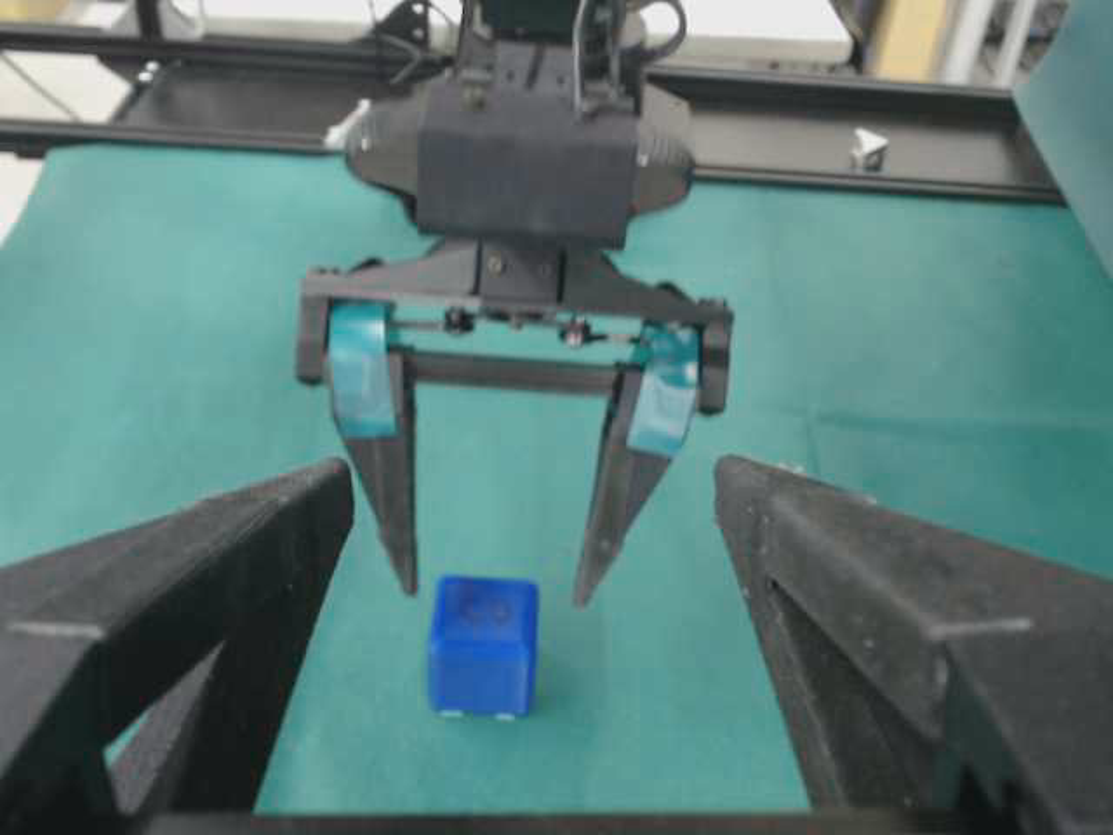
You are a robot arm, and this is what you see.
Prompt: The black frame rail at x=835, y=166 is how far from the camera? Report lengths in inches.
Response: 30.6 in

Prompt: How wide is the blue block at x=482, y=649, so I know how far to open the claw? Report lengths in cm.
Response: 3.9 cm

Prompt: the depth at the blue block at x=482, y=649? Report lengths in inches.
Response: 16.0 in

